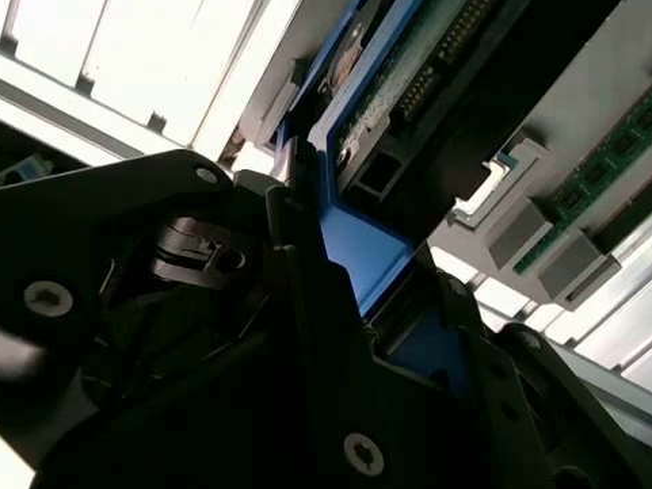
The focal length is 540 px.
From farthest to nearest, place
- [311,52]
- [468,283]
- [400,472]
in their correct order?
[468,283]
[311,52]
[400,472]

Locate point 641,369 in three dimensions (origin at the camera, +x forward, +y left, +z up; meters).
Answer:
(0.352, -0.200, -0.079)

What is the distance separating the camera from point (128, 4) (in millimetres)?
240

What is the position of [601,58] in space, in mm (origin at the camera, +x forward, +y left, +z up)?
(247, -125, 84)

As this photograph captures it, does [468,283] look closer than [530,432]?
No

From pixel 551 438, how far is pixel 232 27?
215mm

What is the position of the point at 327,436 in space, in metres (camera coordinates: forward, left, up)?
(0.067, 0.000, -0.024)

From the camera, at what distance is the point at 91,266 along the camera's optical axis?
0.246 feet

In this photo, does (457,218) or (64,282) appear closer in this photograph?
(64,282)

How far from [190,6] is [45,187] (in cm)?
18.6

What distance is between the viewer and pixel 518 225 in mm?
280

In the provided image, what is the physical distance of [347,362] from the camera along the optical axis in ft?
0.265

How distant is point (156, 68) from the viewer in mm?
255

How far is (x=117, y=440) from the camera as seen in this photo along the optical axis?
62mm

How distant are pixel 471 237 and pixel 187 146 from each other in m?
0.157

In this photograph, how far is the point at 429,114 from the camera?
4.63 inches

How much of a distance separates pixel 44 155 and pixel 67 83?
1006 mm

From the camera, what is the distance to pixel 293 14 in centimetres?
24.2

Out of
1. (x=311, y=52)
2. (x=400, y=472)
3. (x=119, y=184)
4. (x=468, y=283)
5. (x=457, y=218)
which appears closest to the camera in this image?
(x=400, y=472)

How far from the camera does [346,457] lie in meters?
0.066

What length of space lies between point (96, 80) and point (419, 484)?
0.251 m

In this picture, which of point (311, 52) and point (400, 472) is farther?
point (311, 52)

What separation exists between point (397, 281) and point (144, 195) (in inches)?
2.74
